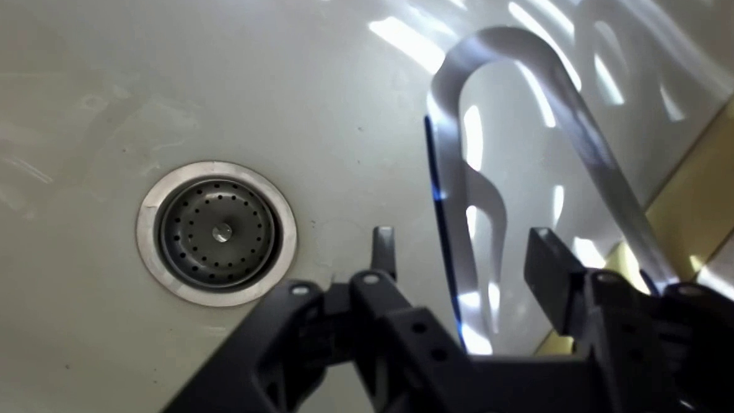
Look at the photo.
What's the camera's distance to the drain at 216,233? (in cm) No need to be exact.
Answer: 33
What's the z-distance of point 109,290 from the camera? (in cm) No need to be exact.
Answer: 33
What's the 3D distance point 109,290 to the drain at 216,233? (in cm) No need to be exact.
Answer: 8
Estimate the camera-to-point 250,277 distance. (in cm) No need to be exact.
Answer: 34
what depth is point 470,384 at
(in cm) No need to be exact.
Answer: 8
